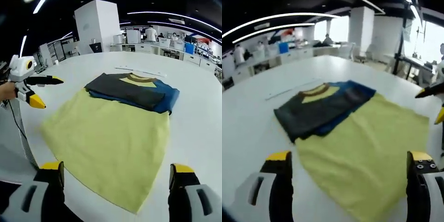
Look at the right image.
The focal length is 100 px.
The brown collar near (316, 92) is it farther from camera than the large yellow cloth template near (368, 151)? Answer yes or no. yes
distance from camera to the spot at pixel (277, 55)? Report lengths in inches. 67 inches
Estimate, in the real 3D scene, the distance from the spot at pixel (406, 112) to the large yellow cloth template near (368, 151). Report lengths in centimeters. 21 centimeters
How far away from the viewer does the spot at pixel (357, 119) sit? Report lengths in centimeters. 27 centimeters
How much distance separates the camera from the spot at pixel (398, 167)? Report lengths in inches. 6 inches
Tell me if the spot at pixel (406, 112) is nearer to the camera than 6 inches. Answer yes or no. no
